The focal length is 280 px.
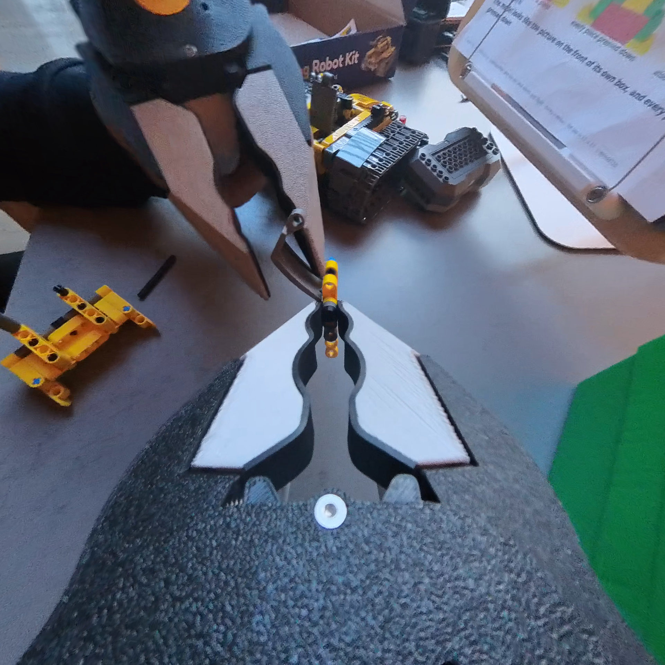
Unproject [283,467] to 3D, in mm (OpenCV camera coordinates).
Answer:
(-12, 33, 68)

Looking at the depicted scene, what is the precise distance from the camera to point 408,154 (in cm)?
27.3

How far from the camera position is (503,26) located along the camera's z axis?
26.3 centimetres

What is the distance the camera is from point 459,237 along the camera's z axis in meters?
0.277

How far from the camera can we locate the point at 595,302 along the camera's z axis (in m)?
0.247

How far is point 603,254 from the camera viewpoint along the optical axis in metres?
0.275

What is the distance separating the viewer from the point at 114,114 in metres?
0.123

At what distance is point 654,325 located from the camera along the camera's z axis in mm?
239

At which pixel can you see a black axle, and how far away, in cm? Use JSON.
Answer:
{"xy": [156, 277], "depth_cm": 23.1}

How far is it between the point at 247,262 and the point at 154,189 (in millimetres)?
201

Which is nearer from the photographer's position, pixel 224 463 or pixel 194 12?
pixel 224 463

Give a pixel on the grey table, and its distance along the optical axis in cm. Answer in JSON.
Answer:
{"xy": [450, 306], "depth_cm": 23.8}

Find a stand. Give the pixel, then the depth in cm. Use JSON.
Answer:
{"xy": [557, 90], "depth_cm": 22.8}

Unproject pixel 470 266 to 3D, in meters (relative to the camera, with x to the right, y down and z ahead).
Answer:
(0.129, -0.061, 0.260)

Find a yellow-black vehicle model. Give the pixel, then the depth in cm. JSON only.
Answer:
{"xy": [360, 154], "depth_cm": 22.6}

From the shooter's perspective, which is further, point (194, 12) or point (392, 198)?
point (392, 198)

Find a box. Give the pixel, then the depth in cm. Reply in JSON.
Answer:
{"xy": [345, 54], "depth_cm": 35.7}

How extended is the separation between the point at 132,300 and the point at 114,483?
134 mm

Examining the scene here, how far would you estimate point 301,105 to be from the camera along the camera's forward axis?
14.0 centimetres

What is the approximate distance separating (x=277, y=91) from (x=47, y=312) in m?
0.232

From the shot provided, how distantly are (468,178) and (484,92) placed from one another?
0.079 metres

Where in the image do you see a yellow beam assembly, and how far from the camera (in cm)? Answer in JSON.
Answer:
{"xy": [72, 338], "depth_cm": 18.8}

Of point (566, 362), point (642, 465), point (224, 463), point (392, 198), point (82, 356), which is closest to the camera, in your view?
point (224, 463)
